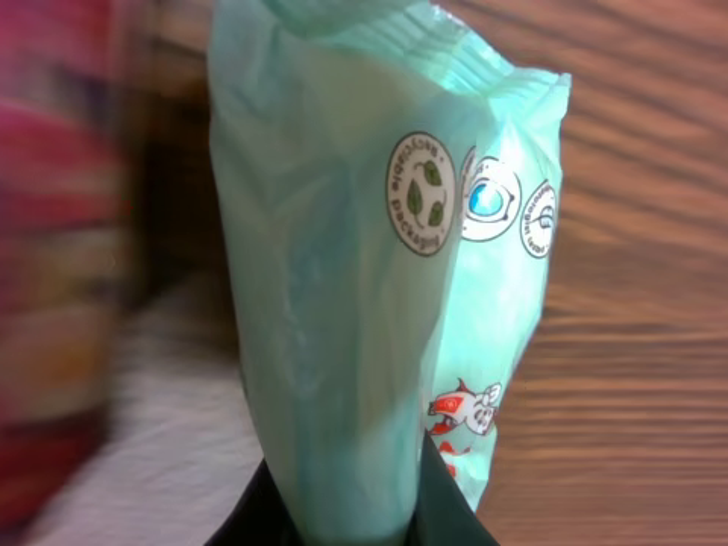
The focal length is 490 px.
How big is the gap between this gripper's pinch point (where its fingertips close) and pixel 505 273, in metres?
0.047

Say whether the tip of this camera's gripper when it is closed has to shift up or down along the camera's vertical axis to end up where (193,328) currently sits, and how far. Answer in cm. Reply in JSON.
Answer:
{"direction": "up", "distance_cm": 2.2}

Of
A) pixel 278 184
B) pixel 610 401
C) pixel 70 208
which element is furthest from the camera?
pixel 610 401

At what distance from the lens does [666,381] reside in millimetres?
136

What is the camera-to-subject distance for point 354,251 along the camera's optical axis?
6.5 centimetres

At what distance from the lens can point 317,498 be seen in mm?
63

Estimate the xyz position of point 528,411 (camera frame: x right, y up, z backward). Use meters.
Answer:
(0.043, -0.036, -0.130)

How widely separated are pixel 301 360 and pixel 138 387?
5.8 cm

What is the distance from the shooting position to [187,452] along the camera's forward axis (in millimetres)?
114

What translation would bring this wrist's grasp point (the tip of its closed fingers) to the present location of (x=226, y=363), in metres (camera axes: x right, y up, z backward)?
(-0.028, 0.014, -0.015)

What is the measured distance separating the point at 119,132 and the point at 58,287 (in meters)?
0.032

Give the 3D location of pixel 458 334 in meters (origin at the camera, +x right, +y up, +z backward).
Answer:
(0.018, -0.012, -0.095)

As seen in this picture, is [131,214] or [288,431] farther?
[131,214]

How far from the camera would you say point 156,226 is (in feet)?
0.318

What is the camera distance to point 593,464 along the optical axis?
140 mm

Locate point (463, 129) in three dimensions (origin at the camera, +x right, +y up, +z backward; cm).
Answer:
(1.7, 2.4, -8.4)

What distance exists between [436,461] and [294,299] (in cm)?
3.4

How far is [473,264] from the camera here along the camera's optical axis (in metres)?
0.096

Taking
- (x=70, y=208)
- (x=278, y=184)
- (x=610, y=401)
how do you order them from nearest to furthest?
1. (x=278, y=184)
2. (x=70, y=208)
3. (x=610, y=401)

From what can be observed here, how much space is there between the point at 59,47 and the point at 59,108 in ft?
0.033

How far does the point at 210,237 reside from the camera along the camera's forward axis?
0.332ft

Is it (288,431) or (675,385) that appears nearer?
(288,431)

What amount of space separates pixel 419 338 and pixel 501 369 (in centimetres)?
4.0

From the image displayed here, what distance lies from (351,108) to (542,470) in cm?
11.5

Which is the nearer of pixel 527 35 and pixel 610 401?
pixel 527 35

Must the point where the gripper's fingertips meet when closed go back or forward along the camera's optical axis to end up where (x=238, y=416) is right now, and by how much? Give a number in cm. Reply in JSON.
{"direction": "forward", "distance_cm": 1.9}

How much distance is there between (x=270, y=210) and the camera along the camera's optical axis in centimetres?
6.5
